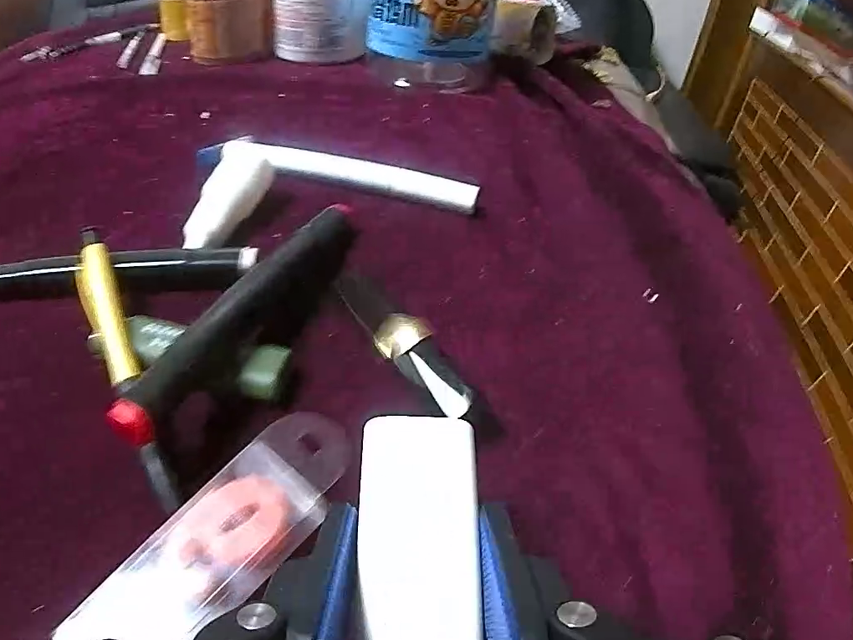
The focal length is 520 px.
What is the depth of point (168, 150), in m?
0.273
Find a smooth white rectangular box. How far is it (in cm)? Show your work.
Position in the image: (417, 532)
Endpoints: (355, 539), (482, 539)
Size in the image = 482 − 355 = 127 px
Physical size ≈ 2.8 cm
Depth = focal length × physical size ÷ size in the image = 520 × 2.8 ÷ 127 = 11.5 cm
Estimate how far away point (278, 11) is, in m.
0.339
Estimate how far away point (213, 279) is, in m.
0.201
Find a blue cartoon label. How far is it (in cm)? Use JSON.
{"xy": [436, 17], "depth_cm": 29.8}
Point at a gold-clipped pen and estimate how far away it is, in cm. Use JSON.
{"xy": [104, 302], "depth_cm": 16.6}
